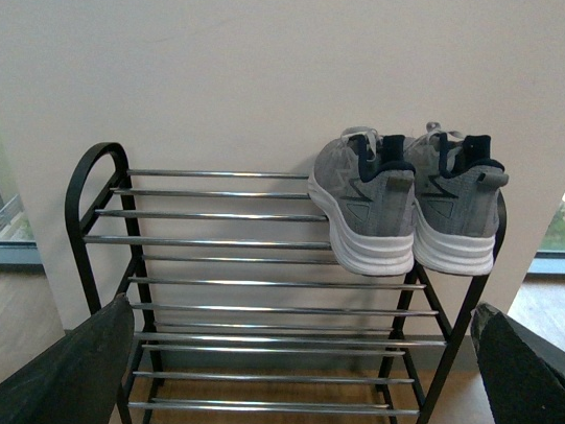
What's the depth to pixel (541, 234), in inches?
25.8 in
What's the depth to pixel (166, 148), in inches?
22.2 in
What's the depth to pixel (465, 30), in inches?
19.7 in
